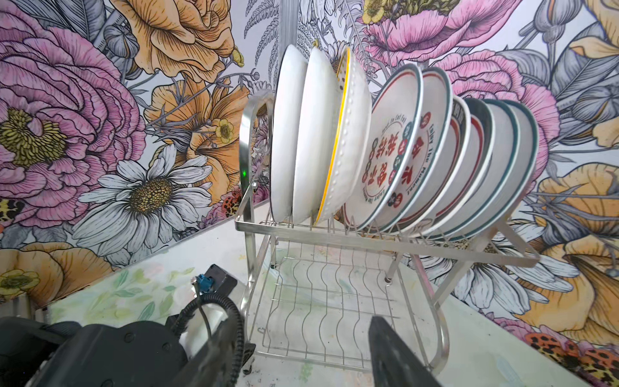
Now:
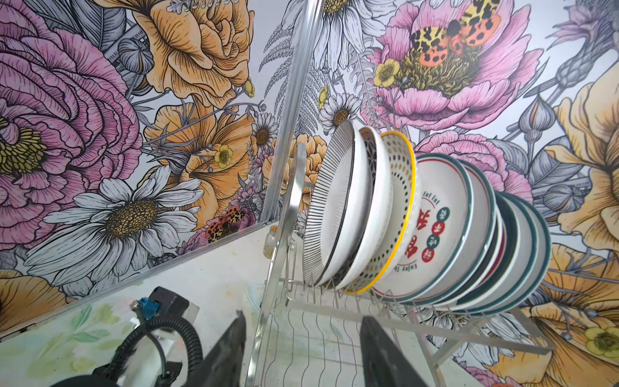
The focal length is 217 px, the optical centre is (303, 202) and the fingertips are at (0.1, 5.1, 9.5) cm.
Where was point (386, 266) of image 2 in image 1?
[325, 193]
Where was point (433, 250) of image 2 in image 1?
[397, 169]
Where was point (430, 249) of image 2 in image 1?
[395, 170]
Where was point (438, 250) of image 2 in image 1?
[400, 166]
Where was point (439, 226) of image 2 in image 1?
[403, 144]
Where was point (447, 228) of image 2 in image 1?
[410, 142]
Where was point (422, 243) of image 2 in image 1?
[391, 166]
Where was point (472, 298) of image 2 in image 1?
[444, 216]
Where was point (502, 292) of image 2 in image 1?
[477, 204]
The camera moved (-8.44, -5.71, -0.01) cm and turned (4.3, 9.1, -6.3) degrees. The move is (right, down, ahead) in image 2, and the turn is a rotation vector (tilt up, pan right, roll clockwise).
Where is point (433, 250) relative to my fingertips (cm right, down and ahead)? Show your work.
In image 1: (397, 169)
Lens distortion: small
Corrected for the turn = (397, 169) rotated by (-4.3, -9.1, 6.3) degrees = (360, 195)
Disparity in x = 360 - 433 = -73 px
Pixels from centre = 360 - 303 = 57 px
Depth = (focal length * move right - pixels from centre * move ahead) / disparity = (217 * (-8.44) - 57 * (-0.01)) / (-73) = (-1831.48 - (-0.57)) / (-73) = -1830.91 / (-73) = 25.1 cm
Right of the camera: about 15.1 cm
Down from the camera: about 5.1 cm
Offset = (right, down, depth) - fingertips = (15.1, 5.1, 25.1) - (0.1, 5.1, 9.5) = (15.0, 0.0, 15.6) cm
Would the fingertips close on that exact spot? no
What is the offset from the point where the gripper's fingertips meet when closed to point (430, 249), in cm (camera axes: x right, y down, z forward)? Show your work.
In image 1: (395, 170)
Lens distortion: small
Corrected for the turn = (395, 170) rotated by (-4.3, -9.1, 6.3) degrees = (358, 196)
Disparity in x = 358 - 430 = -72 px
Pixels from centre = 358 - 303 = 55 px
Depth = (focal length * move right - pixels from centre * move ahead) / disparity = (217 * (-8.44) - 55 * (-0.01)) / (-72) = (-1831.48 - (-0.55)) / (-72) = -1830.93 / (-72) = 25.4 cm
Right of the camera: about 14.9 cm
Down from the camera: about 5.1 cm
Offset = (right, down, depth) - fingertips = (14.9, 5.1, 25.4) - (0.1, 5.1, 9.5) = (14.8, 0.0, 15.9) cm
Would the fingertips close on that exact spot? no
